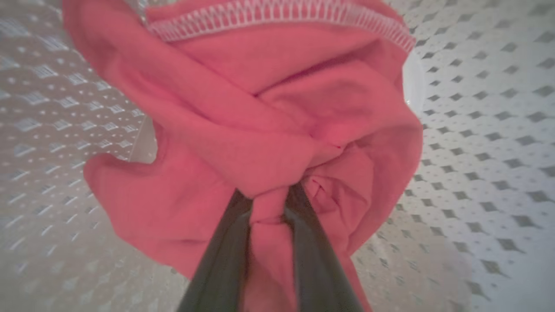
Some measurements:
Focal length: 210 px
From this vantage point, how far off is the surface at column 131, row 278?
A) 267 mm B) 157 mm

B

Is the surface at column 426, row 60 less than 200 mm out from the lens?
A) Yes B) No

A

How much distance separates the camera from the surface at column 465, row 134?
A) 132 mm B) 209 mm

A

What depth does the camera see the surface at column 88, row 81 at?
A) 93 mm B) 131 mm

A

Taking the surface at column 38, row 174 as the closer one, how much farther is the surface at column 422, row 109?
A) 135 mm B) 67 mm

B

